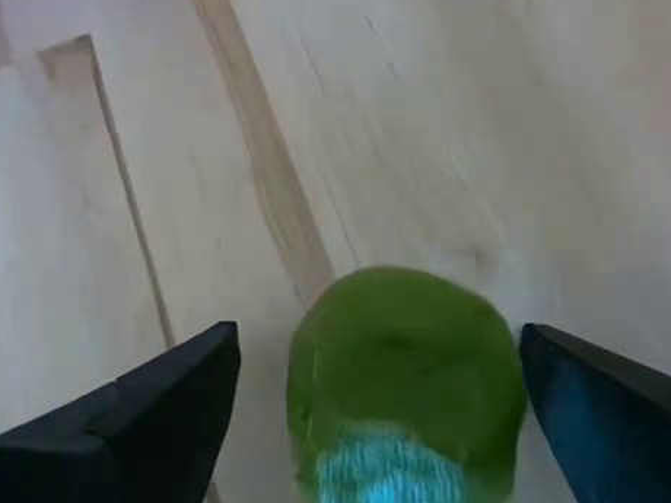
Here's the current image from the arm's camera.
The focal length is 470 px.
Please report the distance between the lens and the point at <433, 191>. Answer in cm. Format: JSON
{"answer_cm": 12.0}

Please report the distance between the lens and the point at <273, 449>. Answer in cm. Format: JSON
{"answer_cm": 10.7}

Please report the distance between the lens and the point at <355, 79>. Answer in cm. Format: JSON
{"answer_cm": 13.1}

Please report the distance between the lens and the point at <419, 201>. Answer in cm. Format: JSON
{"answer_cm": 12.0}

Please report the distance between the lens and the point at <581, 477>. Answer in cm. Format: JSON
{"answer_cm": 8.3}

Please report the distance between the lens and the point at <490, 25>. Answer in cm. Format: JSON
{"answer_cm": 13.1}

